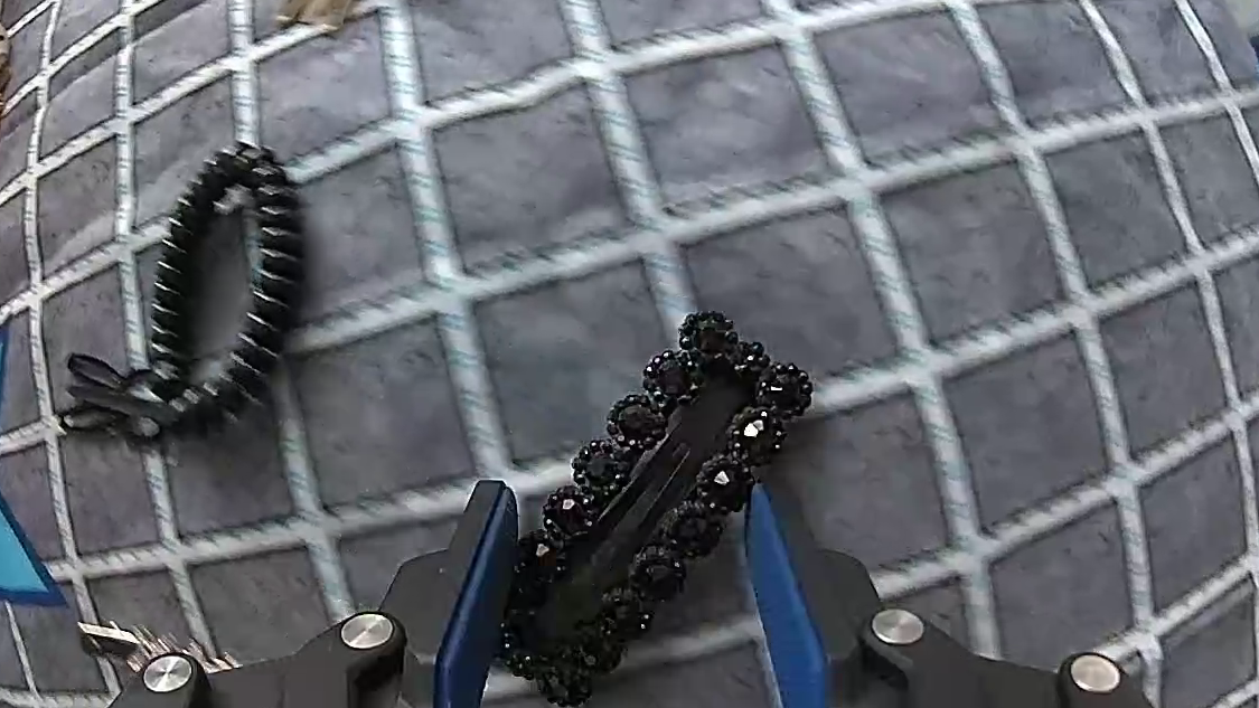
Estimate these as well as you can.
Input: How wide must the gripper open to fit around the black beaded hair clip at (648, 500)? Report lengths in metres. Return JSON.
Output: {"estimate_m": 0.029}
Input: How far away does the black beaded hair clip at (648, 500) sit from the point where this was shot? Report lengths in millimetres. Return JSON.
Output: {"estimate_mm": 119}
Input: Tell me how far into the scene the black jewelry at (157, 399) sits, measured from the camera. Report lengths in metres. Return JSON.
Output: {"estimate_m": 0.134}
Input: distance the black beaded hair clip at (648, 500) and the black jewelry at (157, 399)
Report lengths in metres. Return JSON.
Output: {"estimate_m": 0.116}
